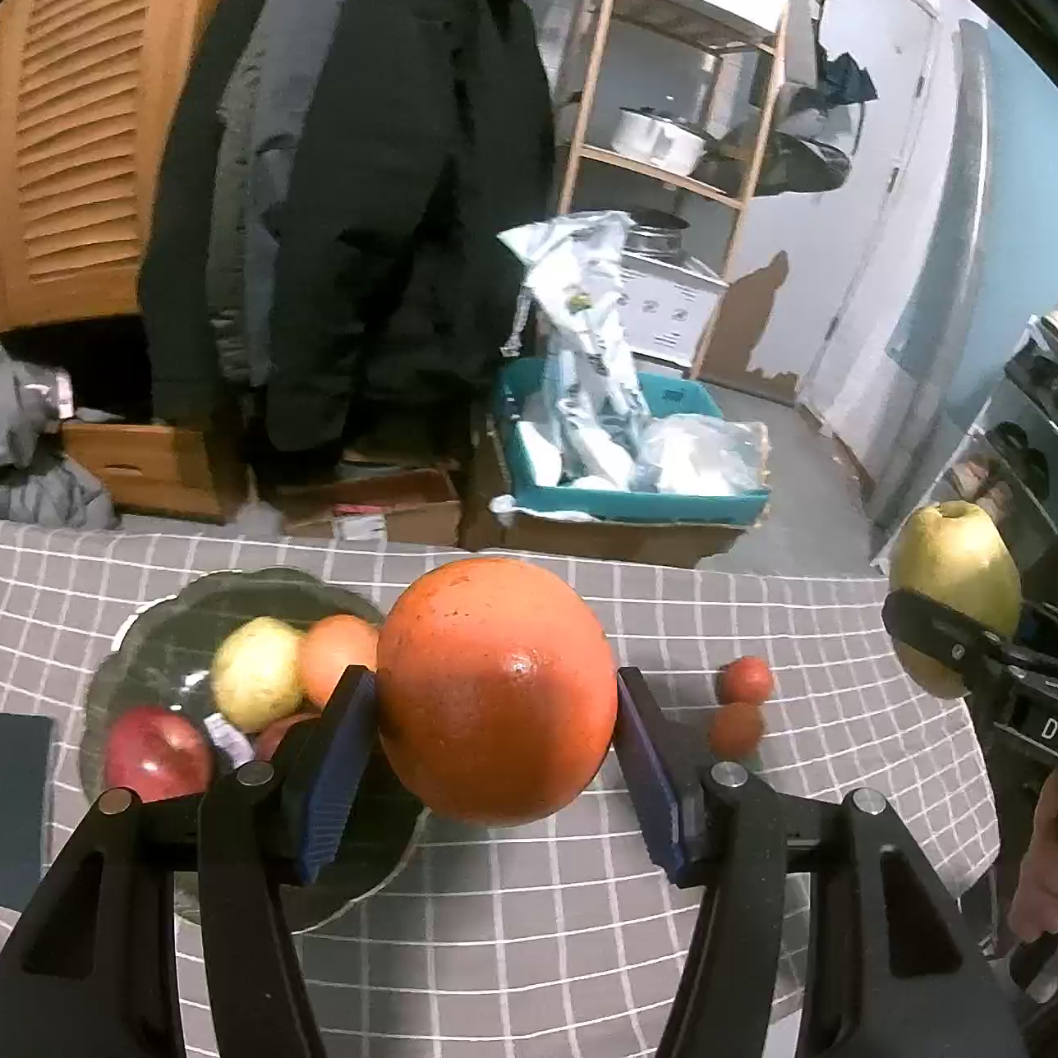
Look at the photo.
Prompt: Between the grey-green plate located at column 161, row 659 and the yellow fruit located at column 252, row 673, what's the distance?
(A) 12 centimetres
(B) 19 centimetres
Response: A

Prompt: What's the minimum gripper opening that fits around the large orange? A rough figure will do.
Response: 5 centimetres

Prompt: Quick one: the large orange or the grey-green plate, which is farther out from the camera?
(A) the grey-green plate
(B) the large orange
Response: A

